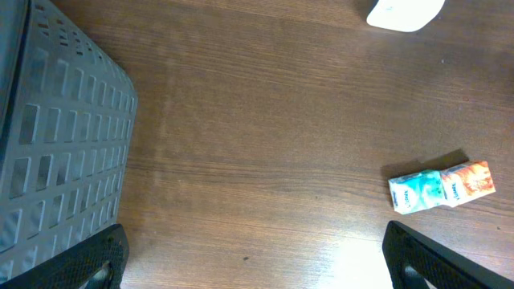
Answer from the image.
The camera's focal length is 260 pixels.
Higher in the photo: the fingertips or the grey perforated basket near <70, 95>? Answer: the grey perforated basket near <70, 95>
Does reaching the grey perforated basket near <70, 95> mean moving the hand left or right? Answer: left
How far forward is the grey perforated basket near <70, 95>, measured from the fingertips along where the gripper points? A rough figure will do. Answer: roughly 14 centimetres
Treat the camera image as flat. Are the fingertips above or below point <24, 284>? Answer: above
